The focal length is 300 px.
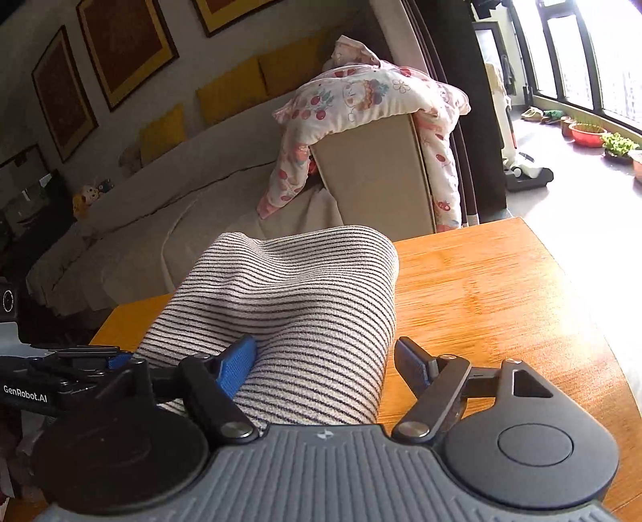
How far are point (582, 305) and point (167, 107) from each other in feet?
6.444

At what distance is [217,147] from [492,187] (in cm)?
131.2

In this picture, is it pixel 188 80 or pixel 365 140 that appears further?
pixel 188 80

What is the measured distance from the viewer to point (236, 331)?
0.145 metres

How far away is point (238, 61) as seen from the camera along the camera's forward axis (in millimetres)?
1224

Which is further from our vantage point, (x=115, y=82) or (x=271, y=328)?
(x=115, y=82)

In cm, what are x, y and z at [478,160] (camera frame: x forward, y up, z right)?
(101.9, 44.3, 60.7)

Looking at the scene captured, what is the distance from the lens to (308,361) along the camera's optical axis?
112mm

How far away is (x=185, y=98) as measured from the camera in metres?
1.375

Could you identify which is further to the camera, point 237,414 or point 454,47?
point 454,47

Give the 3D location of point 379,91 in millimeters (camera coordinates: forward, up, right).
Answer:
(519, 364, 111)

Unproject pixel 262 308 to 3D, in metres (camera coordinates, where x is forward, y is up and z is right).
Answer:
(0.144, -0.018, -0.030)

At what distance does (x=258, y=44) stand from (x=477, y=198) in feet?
4.196

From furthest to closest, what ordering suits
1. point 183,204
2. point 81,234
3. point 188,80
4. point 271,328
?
point 81,234 → point 188,80 → point 183,204 → point 271,328

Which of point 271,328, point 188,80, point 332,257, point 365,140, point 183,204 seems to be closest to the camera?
point 271,328

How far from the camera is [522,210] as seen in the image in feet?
3.812

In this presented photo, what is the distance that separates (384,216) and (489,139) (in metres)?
0.697

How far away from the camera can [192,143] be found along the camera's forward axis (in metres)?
1.393

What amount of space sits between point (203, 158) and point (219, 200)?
1.961 feet

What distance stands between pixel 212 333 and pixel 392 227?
2.089ft

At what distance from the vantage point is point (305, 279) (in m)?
0.153

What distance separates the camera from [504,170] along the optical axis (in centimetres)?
127.9

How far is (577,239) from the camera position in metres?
0.905
